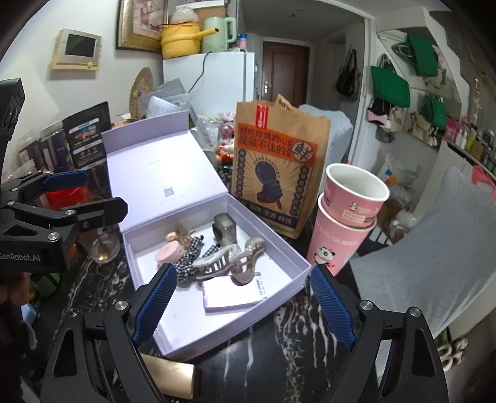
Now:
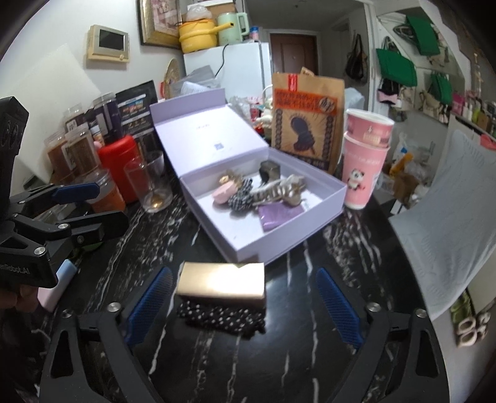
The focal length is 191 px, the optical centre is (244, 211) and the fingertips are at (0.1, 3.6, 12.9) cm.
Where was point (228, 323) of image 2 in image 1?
out of view
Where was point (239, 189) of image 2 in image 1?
[186, 251]
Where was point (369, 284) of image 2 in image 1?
[314, 381]
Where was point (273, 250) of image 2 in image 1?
[209, 343]
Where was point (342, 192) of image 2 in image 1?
[304, 274]
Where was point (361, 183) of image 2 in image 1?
[331, 261]
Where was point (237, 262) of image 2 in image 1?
[169, 358]
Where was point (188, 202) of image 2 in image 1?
[129, 263]
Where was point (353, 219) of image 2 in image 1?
[315, 298]
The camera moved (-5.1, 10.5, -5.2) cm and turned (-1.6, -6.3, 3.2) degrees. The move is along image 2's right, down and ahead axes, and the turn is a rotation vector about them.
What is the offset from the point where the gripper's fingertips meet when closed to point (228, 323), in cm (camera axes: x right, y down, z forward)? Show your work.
Same point in image 1: out of view, so can't triangulate
Depth by eye ~ 18.0 cm
Right of the camera ~ -1.7 cm
Down from the camera ~ 12.0 cm
From the fingertips = (right, down, depth) - fingertips = (-1.7, 12.0, 18.0) - (0.1, 3.6, 12.9) = (-1.8, 8.4, 5.1) cm
Between the fingers? no
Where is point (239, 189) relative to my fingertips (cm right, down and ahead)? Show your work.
Same point in image 1: (186, 251)
Lens distortion: small
With the camera's turn undone = (186, 251) rotated by (1.6, 6.3, -3.2) degrees = (211, 247)
Parallax in y = 247 - 189 = 58 px
Pixels from centre = 247 - 211 = 36 px
Depth = (focal length * move down - pixels from centre * move ahead) / parallax = (191 * 10.5 - 36 * (-5.2)) / 58 = (2005.5 - (-187.2)) / 58 = 2192.7 / 58 = 37.8 cm
Right of the camera = (x - centre x) * depth / focal length = (239 - 244) * 37.8 / 191 = -1.0 cm
Down from the camera = (y - centre y) * depth / focal length = (189 - 211) * 37.8 / 191 = -4.4 cm
From the fingertips = (right, down, depth) - fingertips = (-1.0, -4.4, 37.8) - (0.1, 3.6, 12.9) = (-1.1, -8.0, 24.9) cm
Between the fingers? no
